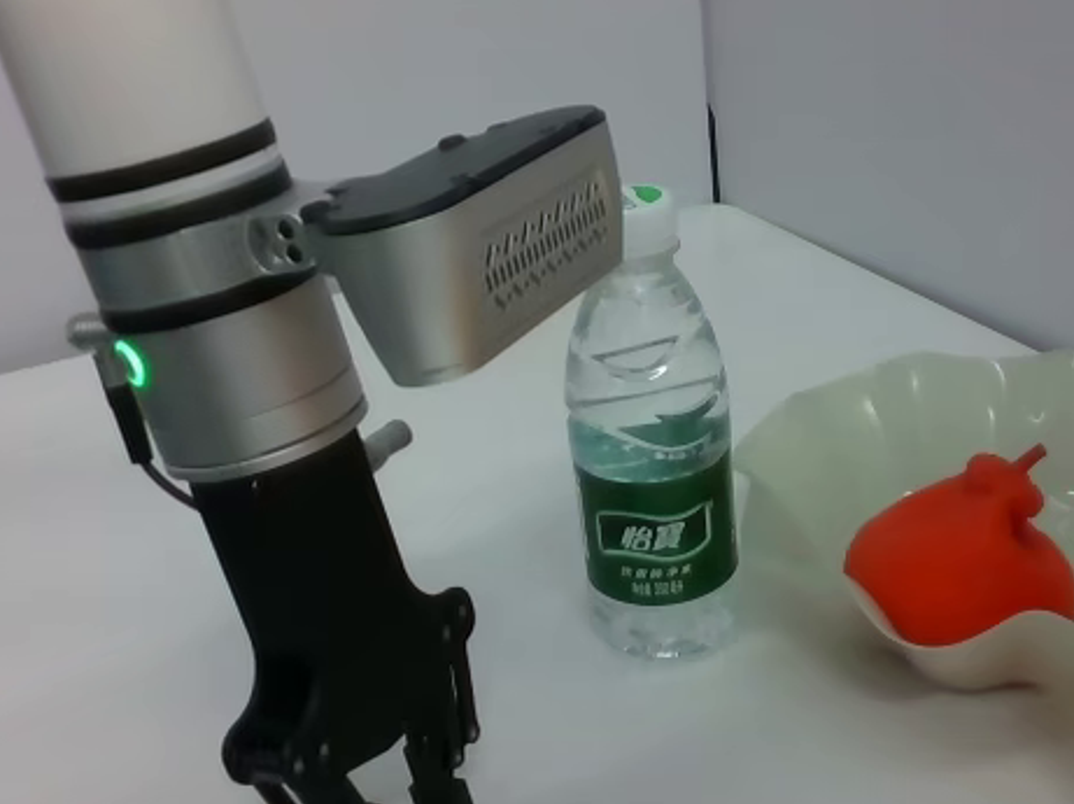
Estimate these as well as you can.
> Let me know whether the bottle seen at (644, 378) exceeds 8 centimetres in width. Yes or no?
no
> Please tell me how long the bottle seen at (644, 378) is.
roughly 18.0 centimetres
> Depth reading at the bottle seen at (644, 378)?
roughly 48.8 centimetres
